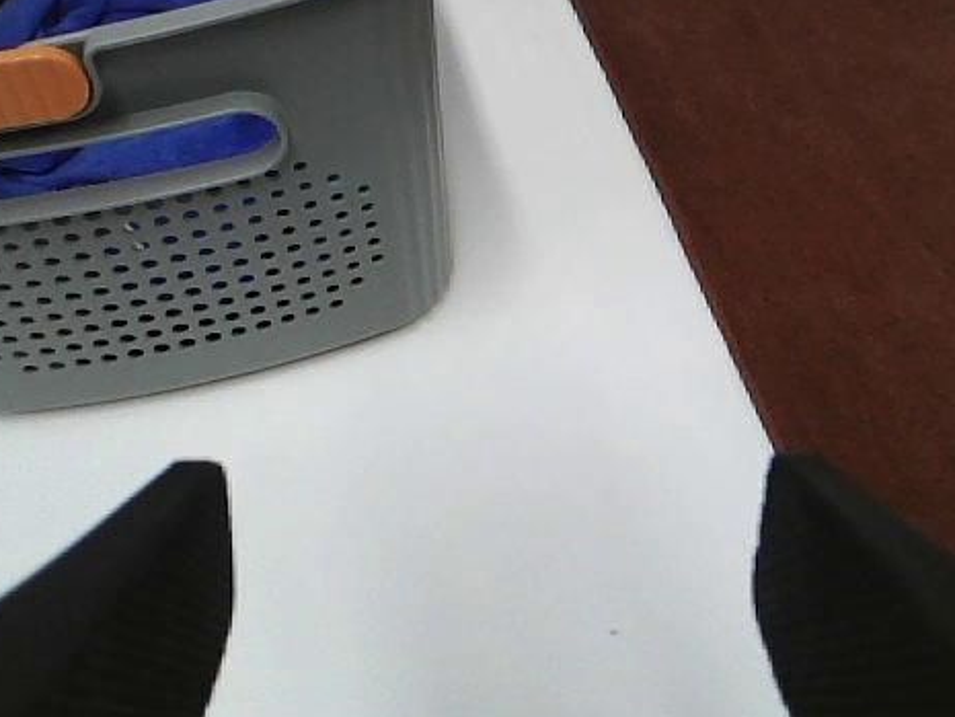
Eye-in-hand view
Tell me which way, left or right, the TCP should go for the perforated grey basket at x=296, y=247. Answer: Left.
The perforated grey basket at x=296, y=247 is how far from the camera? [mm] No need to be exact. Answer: 390 mm.
